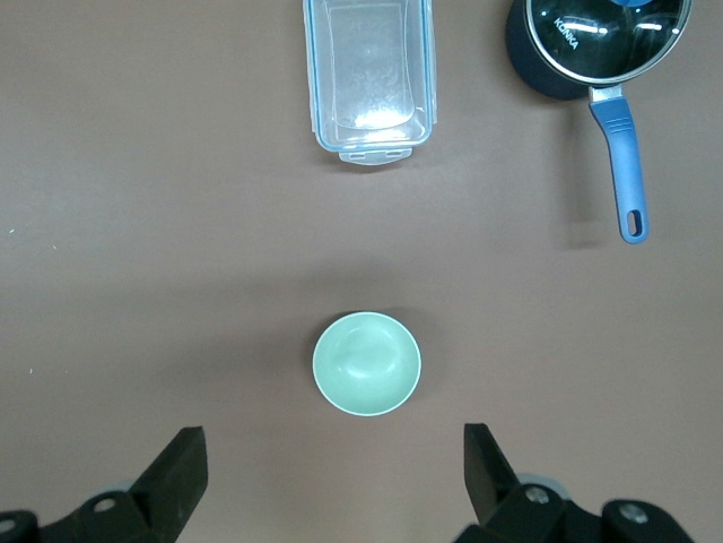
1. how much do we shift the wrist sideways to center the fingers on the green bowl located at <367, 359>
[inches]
It comes to 0.8 inches right.
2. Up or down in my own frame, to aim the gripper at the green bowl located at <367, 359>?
You'd move down.
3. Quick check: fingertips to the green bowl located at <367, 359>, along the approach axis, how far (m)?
Looks like 0.417 metres.
